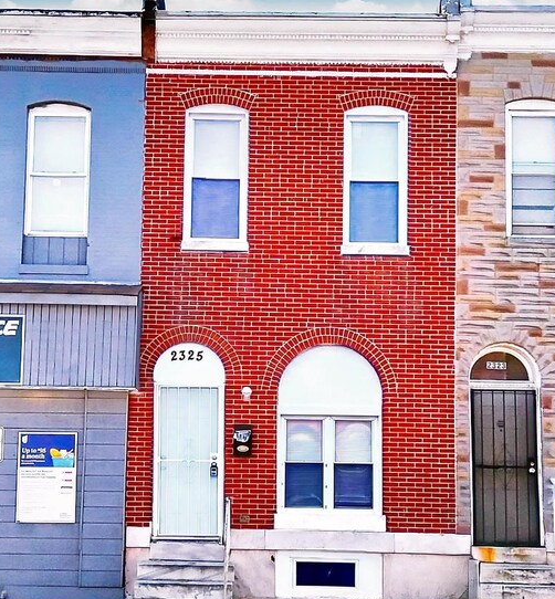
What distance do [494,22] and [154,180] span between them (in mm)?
4863

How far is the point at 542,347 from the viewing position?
11568mm

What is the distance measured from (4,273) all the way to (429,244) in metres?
5.40

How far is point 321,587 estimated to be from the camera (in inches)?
452

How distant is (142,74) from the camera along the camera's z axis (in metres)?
11.9

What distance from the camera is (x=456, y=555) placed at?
37.3 ft

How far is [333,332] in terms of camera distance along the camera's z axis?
11619mm

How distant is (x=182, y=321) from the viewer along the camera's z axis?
459 inches

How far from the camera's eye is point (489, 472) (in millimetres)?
11741

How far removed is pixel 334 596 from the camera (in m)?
11.4

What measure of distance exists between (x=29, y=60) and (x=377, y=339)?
5.77m

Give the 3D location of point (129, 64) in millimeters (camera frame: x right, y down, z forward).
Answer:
(-1923, -3061, 11857)

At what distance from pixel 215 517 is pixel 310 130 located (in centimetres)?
507

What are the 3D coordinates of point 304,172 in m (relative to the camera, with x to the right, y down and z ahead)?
(0.35, -1.64, 11.77)

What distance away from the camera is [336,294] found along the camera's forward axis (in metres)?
11.7

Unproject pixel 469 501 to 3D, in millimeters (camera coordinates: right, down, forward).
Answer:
(2391, 2512, 11438)

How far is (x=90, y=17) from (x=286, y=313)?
14.9ft

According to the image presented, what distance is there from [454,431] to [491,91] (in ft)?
14.5
